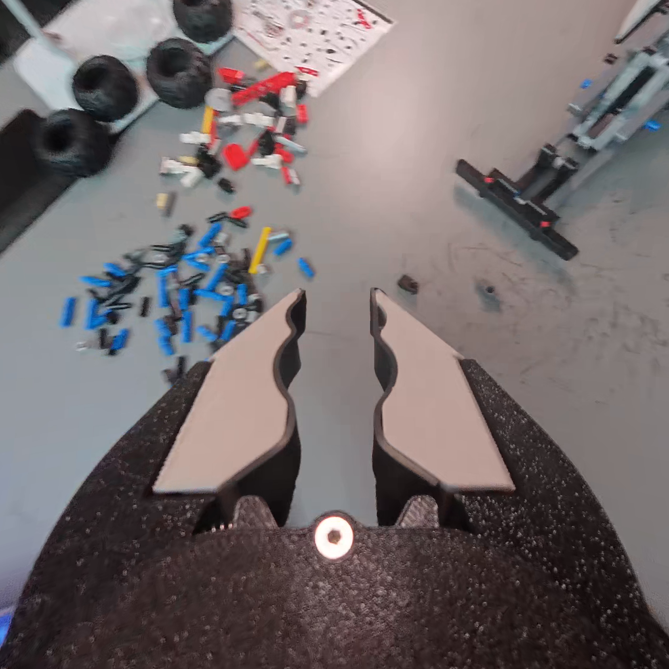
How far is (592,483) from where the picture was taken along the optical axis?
19.0cm

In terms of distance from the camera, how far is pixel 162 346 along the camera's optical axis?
24.4 centimetres

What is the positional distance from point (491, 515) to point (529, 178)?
245 millimetres

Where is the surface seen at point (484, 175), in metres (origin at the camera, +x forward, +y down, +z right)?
(0.226, -0.115, 0.108)

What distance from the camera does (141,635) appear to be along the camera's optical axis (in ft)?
0.143

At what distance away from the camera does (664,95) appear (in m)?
0.190

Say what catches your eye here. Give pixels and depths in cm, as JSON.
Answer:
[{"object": "small grey connector", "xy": [489, 290], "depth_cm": 22.1}]

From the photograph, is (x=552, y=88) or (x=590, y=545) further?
(x=552, y=88)

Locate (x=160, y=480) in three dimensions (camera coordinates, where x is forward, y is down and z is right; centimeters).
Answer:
(6.6, 2.8, -3.4)

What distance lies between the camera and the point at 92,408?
0.811 ft

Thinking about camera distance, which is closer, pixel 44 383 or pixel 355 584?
pixel 355 584

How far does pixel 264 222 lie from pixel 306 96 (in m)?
0.126

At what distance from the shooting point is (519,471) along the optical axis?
0.214 ft

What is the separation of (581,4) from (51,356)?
1.718ft

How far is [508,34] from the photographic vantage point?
0.267m

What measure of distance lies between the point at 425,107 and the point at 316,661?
329 mm

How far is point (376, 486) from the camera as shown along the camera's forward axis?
0.671ft

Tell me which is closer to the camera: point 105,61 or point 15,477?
point 15,477
